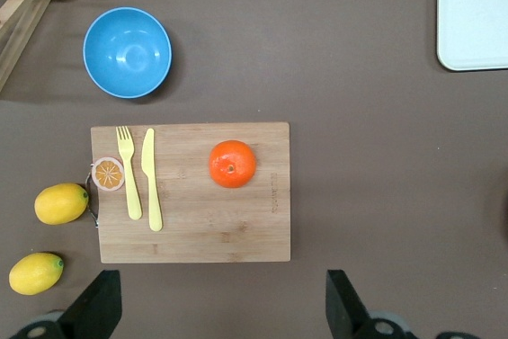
> If the yellow knife at (148, 160) were dragged vertically to the bottom of the photo, would the bottom-right quarter contain it?
no
> Going sideways from the right border of the picture to the orange at (232, 159), would the path cross the yellow knife at (148, 160)'s horizontal position?
no
